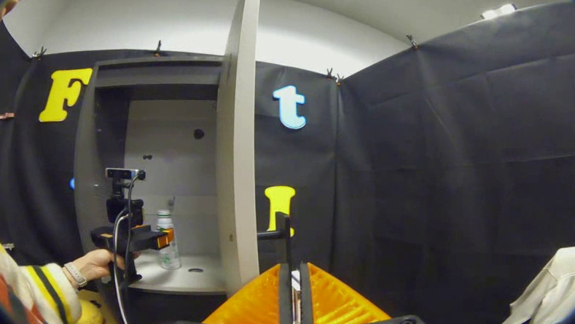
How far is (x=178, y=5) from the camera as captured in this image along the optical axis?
3.463 feet

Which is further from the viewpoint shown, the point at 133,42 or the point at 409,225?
the point at 133,42

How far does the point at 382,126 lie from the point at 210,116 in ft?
2.282

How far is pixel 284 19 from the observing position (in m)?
1.288

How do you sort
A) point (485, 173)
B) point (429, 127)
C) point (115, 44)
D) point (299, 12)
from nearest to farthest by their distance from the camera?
1. point (485, 173)
2. point (429, 127)
3. point (115, 44)
4. point (299, 12)

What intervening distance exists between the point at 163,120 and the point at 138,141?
4.82 inches

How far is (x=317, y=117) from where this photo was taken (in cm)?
114.0

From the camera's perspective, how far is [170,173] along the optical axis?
2.334ft

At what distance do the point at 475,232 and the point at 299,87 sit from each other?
106.1 centimetres

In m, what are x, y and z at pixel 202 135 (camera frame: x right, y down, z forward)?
(-0.297, -0.104, 0.772)

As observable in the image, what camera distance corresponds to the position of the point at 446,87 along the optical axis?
65.7 cm

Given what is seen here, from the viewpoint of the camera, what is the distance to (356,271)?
3.159 feet

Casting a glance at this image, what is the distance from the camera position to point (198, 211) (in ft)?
2.339

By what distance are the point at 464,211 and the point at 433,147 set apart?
10.89 inches

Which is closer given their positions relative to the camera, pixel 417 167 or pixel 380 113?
pixel 417 167

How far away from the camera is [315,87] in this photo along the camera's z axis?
45.84 inches

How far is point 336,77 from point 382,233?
94.9 cm

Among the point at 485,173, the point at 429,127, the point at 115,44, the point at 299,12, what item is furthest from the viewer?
the point at 299,12

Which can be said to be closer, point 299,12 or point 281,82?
point 281,82

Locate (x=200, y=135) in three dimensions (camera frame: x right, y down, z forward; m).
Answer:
(-0.302, -0.104, 0.770)

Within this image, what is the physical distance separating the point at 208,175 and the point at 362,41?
5.204 feet

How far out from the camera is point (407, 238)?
2.505 feet

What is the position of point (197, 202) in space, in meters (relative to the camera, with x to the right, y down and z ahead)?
(-0.297, 0.151, 0.718)
